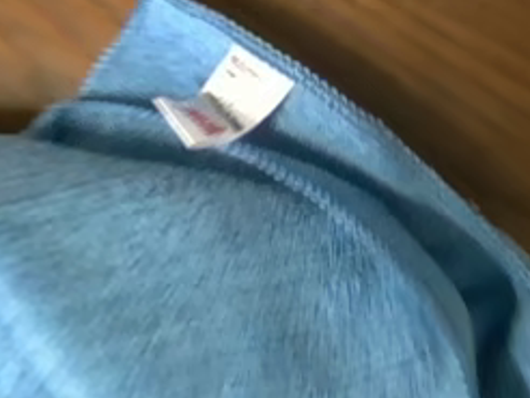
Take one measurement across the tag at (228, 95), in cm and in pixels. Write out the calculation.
True size ≈ 3.3 cm
Edges: (176, 132), (270, 67)
Size in the image = √((270 - 176)² + (132 - 67)²) = 114 px
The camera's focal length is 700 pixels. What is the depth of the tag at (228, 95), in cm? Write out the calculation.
Distance from the camera = focal length · true size / size in the image = 700 · 3.3 / 114 = 20.3 cm
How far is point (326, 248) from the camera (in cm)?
19.1
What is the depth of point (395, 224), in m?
0.196
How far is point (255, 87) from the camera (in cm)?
20.5
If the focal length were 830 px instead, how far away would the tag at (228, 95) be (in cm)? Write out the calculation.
Distance from the camera = focal length · true size / size in the image = 830 · 3.3 / 114 = 24.0 cm
